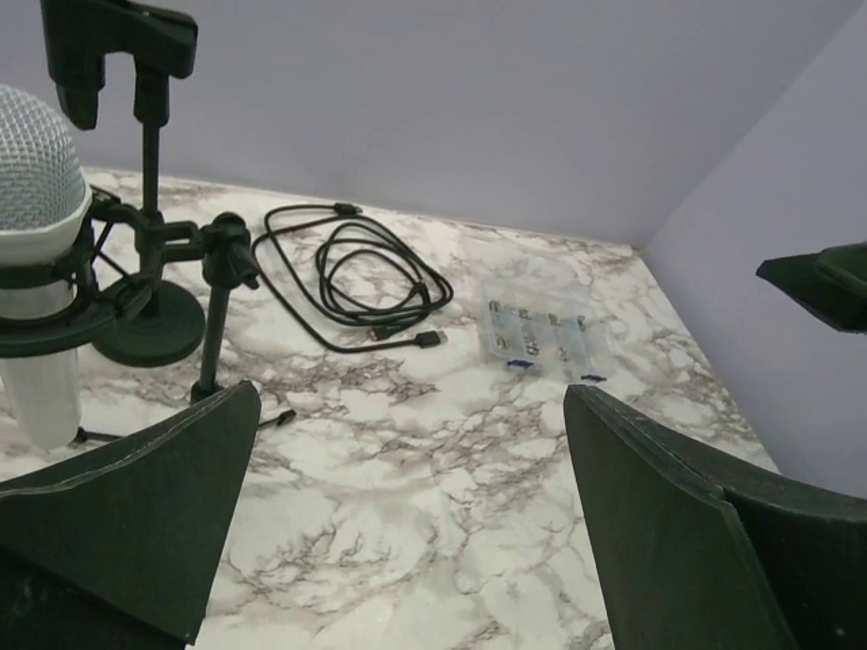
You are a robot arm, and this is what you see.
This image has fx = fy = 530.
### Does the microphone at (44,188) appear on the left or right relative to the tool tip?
left

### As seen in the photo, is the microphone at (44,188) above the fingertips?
yes

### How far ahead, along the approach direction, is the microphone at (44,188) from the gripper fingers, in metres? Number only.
0.069

